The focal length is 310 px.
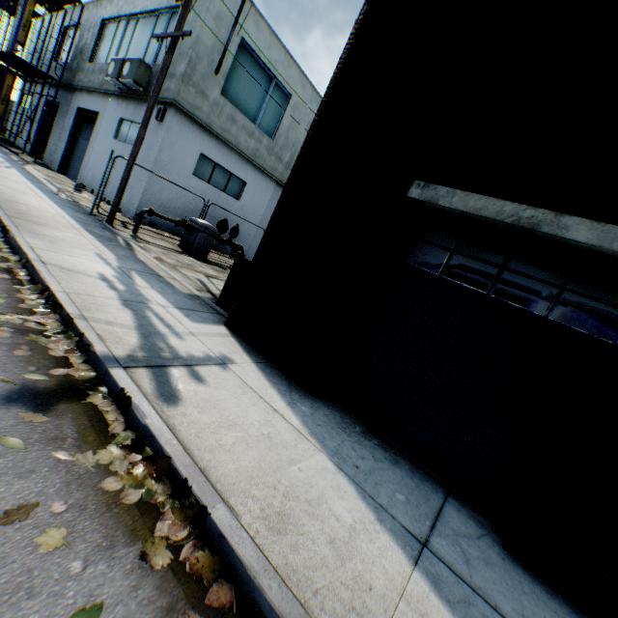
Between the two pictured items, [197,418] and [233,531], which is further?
[197,418]

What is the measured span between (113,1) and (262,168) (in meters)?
12.3

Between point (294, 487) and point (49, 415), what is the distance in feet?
6.69

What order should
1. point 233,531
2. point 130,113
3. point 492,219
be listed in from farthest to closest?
point 130,113
point 492,219
point 233,531

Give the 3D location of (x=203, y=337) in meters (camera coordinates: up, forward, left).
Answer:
(-0.44, 4.75, 1.62)

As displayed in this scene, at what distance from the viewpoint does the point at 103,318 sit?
12.8 feet

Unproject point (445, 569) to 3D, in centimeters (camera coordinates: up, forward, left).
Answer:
(-210, 249, -110)

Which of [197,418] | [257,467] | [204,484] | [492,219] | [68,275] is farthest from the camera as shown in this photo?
[68,275]

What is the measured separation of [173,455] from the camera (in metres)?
2.34

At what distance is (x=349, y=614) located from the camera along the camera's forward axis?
71.5 inches

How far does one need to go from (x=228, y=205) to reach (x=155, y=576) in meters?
16.0

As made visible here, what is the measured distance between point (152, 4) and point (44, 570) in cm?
2045

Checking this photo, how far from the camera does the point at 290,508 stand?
2365mm

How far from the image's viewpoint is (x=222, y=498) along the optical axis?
2.18 meters

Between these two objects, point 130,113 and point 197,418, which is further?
point 130,113

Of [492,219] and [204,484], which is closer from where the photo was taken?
[204,484]

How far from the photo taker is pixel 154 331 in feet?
13.7

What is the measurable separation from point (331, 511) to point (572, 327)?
3.20 meters

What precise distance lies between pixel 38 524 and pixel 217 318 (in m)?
4.37

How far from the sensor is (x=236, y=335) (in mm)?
5496

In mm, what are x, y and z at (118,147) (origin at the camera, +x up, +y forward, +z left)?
(7565, 14453, 8920)

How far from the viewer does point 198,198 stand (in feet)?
47.7

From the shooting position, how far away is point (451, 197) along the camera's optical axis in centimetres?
376
